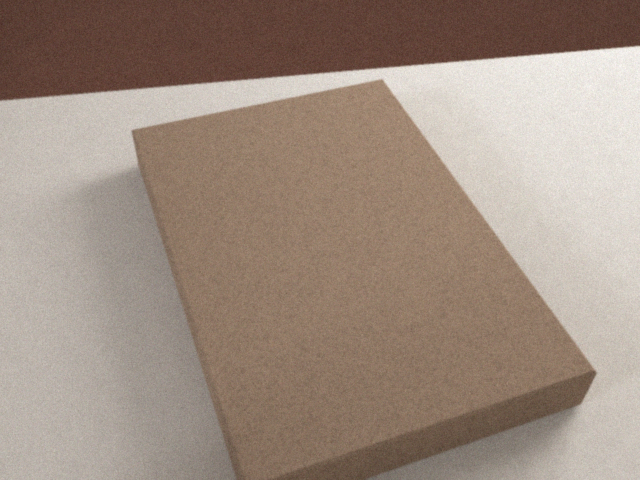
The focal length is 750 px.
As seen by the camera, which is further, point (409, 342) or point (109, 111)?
point (109, 111)

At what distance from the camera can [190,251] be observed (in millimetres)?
263

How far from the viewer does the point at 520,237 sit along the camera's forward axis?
299 mm

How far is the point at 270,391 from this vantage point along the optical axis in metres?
0.23

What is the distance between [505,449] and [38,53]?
2649mm

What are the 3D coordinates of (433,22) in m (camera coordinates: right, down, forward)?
(0.417, -0.798, 2.766)

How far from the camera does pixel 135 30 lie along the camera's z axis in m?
2.69

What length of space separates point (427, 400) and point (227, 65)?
2436 millimetres

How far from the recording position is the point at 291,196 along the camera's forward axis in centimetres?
28.3

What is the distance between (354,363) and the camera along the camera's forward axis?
0.763ft

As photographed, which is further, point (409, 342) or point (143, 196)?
point (143, 196)

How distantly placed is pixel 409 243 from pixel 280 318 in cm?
5.6

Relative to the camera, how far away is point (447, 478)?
0.23m

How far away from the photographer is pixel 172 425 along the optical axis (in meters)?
0.24

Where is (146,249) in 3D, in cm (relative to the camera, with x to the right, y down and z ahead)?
(-6.7, 0.4, 29.1)

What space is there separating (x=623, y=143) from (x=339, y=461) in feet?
0.70

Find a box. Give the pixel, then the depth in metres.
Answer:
[346, 289], 0.253 metres

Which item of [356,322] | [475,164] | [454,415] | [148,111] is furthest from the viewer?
[148,111]
